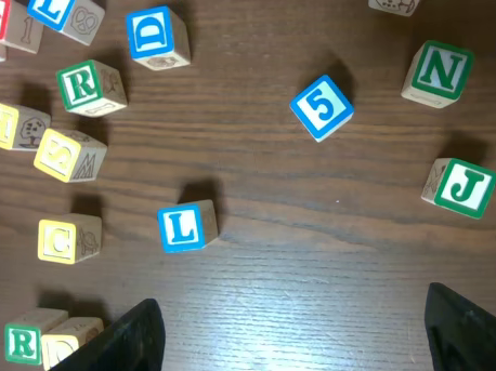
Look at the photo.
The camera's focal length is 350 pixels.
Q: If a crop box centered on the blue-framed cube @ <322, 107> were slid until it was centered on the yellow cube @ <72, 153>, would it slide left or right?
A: Left
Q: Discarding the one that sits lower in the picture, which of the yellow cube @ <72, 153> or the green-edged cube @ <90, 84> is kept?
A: The green-edged cube
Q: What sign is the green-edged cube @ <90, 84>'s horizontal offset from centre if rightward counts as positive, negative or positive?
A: Negative
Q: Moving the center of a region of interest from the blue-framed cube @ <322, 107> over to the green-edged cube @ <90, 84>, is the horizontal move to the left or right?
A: Left
